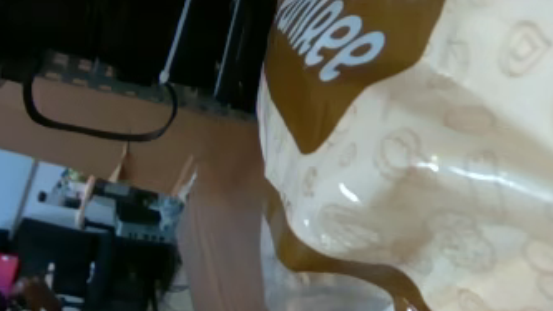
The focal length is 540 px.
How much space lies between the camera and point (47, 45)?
26.1 cm

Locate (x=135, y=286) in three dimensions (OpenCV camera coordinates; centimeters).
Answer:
(-101.9, 96.5, 412.0)

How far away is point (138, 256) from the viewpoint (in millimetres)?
4194

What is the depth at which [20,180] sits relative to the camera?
451.2cm

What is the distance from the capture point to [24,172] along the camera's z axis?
14.842 feet

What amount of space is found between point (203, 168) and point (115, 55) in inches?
24.86

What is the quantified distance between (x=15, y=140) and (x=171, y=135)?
0.225 metres

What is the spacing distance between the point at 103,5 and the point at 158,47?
29 mm

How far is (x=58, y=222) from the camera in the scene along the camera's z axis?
14.067 ft

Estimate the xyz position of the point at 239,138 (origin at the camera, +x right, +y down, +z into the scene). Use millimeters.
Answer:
(-47, -23, 754)

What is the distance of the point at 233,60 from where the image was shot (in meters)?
0.249

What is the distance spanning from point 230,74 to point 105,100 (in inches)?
25.45

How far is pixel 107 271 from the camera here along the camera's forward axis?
4.086 metres

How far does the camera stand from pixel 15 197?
449.5cm

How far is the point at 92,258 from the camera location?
4093 millimetres

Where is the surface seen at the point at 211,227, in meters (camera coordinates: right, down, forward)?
(-0.086, 0.098, 0.760)
